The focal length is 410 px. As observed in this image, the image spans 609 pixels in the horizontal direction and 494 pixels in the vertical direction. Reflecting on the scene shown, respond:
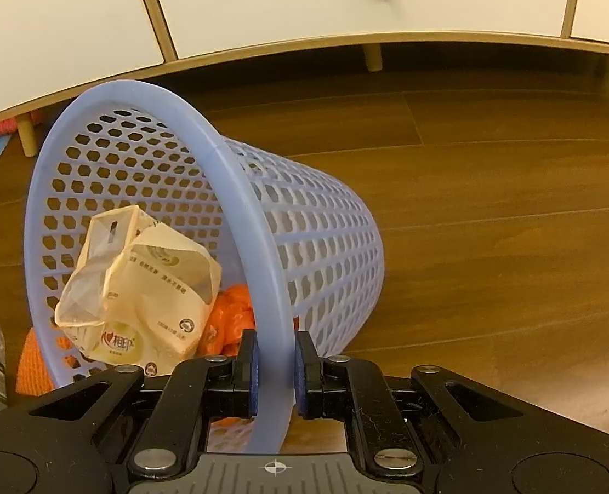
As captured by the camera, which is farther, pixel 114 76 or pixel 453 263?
pixel 114 76

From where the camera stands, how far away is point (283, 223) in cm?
14.7

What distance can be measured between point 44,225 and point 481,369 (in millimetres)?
376

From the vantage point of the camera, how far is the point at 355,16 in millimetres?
490

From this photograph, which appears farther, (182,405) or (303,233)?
(303,233)

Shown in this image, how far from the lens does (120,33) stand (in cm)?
47.7

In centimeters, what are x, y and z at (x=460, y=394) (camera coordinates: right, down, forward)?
(3.5, 3.2, 8.2)

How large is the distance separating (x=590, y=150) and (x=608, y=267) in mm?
228

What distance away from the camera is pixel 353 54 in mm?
723

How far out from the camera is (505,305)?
0.383m

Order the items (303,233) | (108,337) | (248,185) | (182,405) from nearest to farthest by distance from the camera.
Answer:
1. (182,405)
2. (248,185)
3. (303,233)
4. (108,337)

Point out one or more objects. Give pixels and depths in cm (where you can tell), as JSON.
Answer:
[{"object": "crumpled cream paper bag", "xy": [142, 288], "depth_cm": 23.2}, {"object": "orange wad", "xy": [232, 310]}, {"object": "lavender basket", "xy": [221, 171], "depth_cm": 13.0}]

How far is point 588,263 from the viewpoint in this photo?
0.398m

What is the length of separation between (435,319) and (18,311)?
503 millimetres

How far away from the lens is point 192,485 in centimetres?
5.1

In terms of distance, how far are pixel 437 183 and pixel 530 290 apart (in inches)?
7.15

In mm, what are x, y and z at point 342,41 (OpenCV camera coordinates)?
(57, -287, 523)

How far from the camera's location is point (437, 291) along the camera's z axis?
15.91 inches
